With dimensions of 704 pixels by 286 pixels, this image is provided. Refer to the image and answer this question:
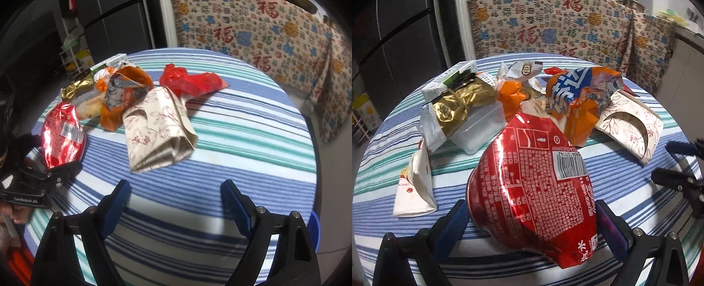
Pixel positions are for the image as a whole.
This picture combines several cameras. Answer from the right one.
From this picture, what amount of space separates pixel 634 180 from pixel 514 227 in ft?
0.44

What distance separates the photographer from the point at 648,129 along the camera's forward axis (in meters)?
0.12

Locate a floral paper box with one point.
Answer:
(628, 125)

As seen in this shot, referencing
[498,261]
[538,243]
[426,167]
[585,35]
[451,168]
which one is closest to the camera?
[538,243]

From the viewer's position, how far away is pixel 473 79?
0.459 ft

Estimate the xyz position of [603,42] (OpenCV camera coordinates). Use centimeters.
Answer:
(45.1, -63.5, 65.7)

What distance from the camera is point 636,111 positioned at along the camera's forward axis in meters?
0.13

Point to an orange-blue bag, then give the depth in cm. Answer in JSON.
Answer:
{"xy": [576, 96], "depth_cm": 13.1}

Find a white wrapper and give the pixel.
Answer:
[415,190]

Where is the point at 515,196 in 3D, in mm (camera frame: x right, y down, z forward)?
(-6, 25, 65)

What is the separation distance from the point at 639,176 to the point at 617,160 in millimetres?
33

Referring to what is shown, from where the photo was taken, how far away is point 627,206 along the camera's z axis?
0.10m

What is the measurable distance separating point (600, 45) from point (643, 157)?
35.26 inches

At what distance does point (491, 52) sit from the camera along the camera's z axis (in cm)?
73.1

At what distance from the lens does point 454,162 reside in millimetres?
143

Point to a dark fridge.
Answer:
(400, 39)

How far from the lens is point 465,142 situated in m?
0.14

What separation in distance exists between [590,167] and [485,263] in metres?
0.13

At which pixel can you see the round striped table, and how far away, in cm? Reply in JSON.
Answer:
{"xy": [624, 169], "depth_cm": 13.2}

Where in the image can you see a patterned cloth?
[571,26]

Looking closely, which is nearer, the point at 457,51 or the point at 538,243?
the point at 538,243

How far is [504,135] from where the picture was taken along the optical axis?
77mm

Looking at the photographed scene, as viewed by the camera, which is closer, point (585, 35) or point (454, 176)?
point (454, 176)
